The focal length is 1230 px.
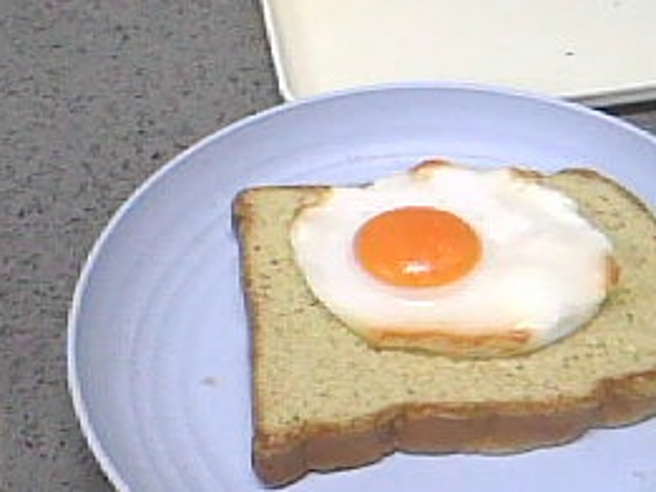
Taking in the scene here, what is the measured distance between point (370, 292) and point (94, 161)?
0.16 meters

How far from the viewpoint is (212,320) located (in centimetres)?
40.9

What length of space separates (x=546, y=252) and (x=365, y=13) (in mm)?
210

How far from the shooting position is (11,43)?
55.5 cm

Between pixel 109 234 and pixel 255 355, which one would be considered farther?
pixel 109 234

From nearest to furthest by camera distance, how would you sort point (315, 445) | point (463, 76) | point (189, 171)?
point (315, 445)
point (189, 171)
point (463, 76)

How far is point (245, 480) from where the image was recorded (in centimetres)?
36.3

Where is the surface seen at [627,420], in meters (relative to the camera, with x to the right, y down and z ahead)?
(0.089, 0.052, 0.371)

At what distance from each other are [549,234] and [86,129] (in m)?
0.21

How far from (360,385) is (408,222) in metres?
0.06

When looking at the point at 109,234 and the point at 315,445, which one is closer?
the point at 315,445

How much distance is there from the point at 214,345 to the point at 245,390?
2.1 cm

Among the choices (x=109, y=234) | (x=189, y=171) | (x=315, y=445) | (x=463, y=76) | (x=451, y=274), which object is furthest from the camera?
(x=463, y=76)

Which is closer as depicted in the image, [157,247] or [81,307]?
[81,307]

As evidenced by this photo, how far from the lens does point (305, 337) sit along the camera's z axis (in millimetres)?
378

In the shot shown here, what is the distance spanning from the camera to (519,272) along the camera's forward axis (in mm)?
379

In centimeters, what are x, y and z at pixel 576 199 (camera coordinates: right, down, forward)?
(8.4, -1.6, 41.5)

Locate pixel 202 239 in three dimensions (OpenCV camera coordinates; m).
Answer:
(-0.043, -0.002, 0.428)

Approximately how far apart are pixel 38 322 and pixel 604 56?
261mm

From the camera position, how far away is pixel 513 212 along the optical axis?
0.40 m

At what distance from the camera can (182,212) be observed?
0.43m

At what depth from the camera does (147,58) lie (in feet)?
1.77

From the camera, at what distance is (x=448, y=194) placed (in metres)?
0.41
